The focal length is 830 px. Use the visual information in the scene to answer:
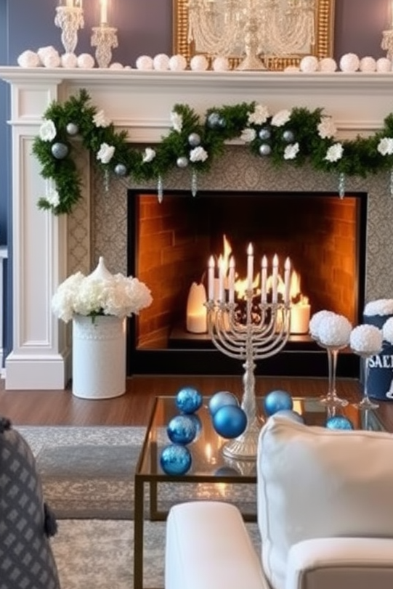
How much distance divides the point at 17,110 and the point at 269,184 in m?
1.49

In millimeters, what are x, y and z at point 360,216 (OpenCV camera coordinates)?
(981, -469, 4891)

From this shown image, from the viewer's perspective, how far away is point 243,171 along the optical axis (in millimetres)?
4825

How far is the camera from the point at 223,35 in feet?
15.3

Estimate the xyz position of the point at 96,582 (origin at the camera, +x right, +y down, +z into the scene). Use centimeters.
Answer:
(-31, 90, 269)

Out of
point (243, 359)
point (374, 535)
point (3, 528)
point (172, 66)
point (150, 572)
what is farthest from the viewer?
point (172, 66)

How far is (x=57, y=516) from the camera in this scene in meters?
3.15

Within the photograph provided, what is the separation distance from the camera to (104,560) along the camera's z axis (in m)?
2.83

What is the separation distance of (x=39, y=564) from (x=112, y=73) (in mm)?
3011

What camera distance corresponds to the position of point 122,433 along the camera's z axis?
4057mm

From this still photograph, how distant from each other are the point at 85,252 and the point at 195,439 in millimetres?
2273

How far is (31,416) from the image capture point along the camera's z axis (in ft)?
14.2

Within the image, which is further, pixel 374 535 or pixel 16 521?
pixel 16 521

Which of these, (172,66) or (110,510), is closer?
(110,510)

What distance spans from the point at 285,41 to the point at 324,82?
35cm

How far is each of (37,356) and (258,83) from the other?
6.54 ft

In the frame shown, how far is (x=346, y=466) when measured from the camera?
132cm

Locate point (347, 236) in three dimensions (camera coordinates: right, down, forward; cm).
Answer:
(93, -36, 503)

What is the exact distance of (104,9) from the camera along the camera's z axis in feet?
14.8

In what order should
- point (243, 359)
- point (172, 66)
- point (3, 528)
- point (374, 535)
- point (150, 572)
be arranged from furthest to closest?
1. point (172, 66)
2. point (243, 359)
3. point (150, 572)
4. point (3, 528)
5. point (374, 535)

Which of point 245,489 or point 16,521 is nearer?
point 16,521

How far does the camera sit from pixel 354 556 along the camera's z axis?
1.23m

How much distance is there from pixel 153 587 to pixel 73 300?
2.09 meters
